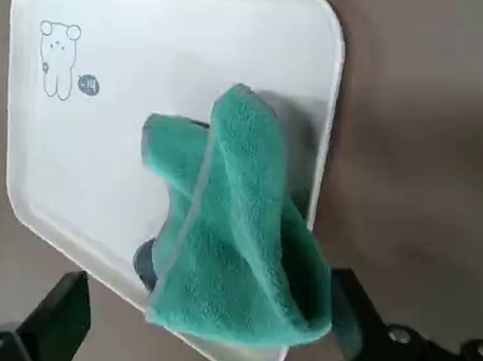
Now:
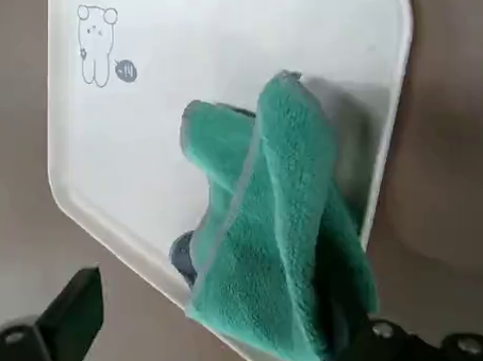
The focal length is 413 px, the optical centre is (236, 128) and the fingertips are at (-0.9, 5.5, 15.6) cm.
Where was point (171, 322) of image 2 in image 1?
[133, 328]
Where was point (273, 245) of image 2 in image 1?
[231, 243]
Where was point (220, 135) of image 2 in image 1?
[178, 144]
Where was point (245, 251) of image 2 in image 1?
[204, 252]
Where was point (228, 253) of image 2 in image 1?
[188, 255]
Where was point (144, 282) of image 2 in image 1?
[108, 290]
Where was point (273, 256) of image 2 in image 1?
[231, 253]
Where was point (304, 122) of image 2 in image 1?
[263, 126]
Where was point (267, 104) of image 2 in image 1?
[225, 112]
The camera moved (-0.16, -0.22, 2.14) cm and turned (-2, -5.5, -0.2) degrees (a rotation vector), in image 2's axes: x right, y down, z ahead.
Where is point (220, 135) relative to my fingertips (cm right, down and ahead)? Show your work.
Match in image 1: (178, 144)
Lens distortion: small
Without the rotation = (178, 144) rotated by (2, 5.5, 0.2) degrees = (218, 129)
Parallax in y = 129 - 135 = -6 px, too small to triangulate
Depth by eye ~ 20.5 cm
Right of the camera = (x - centre x) * depth / focal length = (220 - 236) * 20.5 / 413 = -0.8 cm
Down from the camera = (y - centre y) * depth / focal length = (135 - 128) * 20.5 / 413 = 0.3 cm
Offset = (right, down, depth) - fingertips = (-0.8, 0.3, 20.5) - (-0.9, 5.5, 15.6) = (0.1, -5.2, 4.9) cm
Between the fingers? no
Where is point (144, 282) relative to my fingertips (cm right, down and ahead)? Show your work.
Match in image 1: (108, 290)
Lens distortion: small
Without the rotation = (108, 290) rotated by (2, 5.5, 0.2) degrees = (151, 270)
Parallax in y = 270 - 282 = -12 px
Pixels from centre = 270 - 128 = 142 px
Depth = (focal length * move down - pixels from centre * move ahead) / parallax = (413 * (-0.22) - 142 * 2.14) / (-12) = (-90.86 - 303.88) / (-12) = -394.74 / (-12) = 32.9 cm
Right of the camera ~ -7.4 cm
Down from the camera ~ 12.4 cm
Offset = (right, down, depth) - fingertips = (-7.4, 12.4, 32.9) - (-0.9, 5.5, 15.6) = (-6.5, 6.9, 17.3) cm
Between the fingers? no
